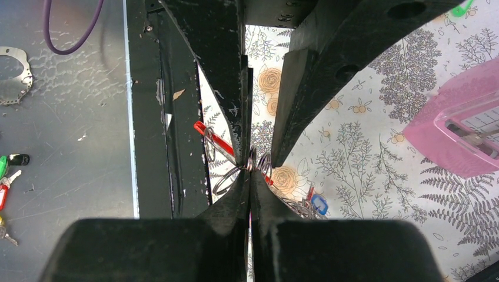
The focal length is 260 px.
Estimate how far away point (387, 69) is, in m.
0.346
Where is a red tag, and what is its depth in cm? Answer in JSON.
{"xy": [4, 189], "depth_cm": 46.5}
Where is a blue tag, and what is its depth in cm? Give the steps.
Pixel: (318, 200)
Edge pixels: (314, 195), (326, 212)
Apparent size = sqrt((326 - 314)^2 + (212 - 195)^2) = 21 px
True size: about 2.7 cm
Depth = focal length * true size / apparent size = 260 * 2.7 / 21 = 33.4 cm
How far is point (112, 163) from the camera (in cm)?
42.3
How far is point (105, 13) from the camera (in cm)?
46.7
